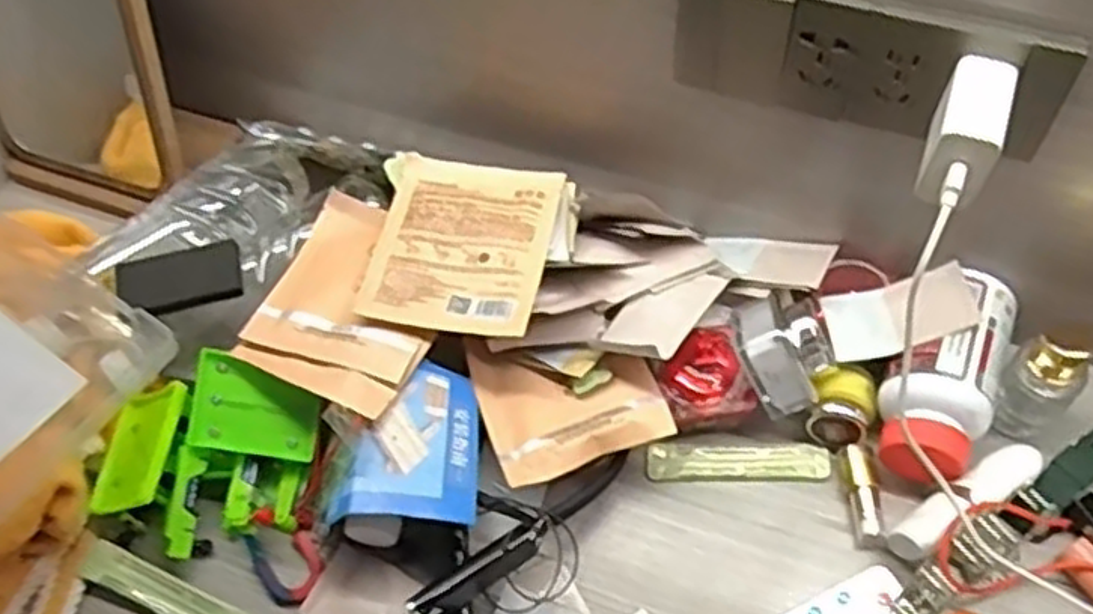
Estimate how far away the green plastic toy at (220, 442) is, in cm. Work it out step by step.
Endpoints: (260, 369), (165, 557)
True size ≈ 12.9 cm
Size in the image = √((260 - 165)² + (557 - 369)²) = 211 px
Focal length ≈ 970 px
Distance from the camera = focal length · true size / size in the image = 970 · 12.9 / 211 = 59.3 cm
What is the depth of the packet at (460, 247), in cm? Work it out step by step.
Endpoints: (483, 166), (436, 332)
True size ≈ 10.7 cm
Size in the image = √((483 - 436)² + (332 - 166)²) = 173 px
Distance from the camera = focal length · true size / size in the image = 970 · 10.7 / 173 = 60.0 cm
